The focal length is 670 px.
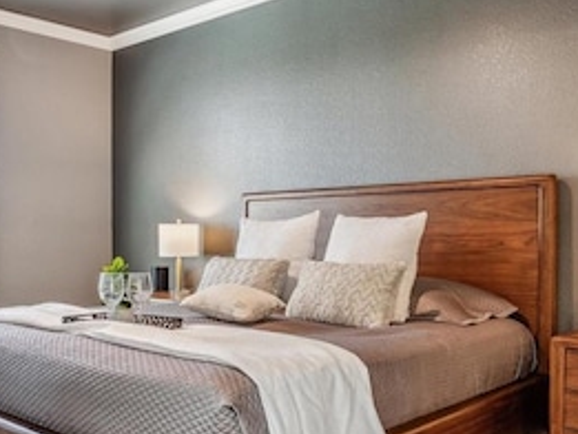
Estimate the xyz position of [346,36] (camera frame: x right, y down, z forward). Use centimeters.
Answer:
(36, -112, 425)

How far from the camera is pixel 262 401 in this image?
1834 mm

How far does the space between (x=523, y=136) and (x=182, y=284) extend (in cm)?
285

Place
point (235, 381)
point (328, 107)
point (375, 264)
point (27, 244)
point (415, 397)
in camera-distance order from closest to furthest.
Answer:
1. point (235, 381)
2. point (415, 397)
3. point (375, 264)
4. point (328, 107)
5. point (27, 244)

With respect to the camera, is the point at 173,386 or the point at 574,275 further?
the point at 574,275

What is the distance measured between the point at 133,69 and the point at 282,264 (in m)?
2.92

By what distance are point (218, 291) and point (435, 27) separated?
1.93 m

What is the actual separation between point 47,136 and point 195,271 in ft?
5.41

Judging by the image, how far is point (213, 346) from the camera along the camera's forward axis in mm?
2110

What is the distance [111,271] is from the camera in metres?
2.87

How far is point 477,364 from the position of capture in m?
2.81

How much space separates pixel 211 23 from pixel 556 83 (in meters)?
2.71

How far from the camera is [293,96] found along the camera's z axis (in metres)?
4.55

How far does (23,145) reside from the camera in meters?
5.30

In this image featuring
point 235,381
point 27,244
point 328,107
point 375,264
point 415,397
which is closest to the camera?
point 235,381

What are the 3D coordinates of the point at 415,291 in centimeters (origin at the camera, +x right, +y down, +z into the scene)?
(62, 37, 329)

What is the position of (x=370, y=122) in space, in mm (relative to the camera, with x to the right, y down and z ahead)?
(500, -568, 4120)

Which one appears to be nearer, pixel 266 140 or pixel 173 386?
pixel 173 386

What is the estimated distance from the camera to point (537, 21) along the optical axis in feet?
11.3

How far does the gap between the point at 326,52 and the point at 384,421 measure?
2715 millimetres

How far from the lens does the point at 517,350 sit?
10.2 feet

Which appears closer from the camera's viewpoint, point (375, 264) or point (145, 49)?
point (375, 264)

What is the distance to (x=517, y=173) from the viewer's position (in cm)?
348
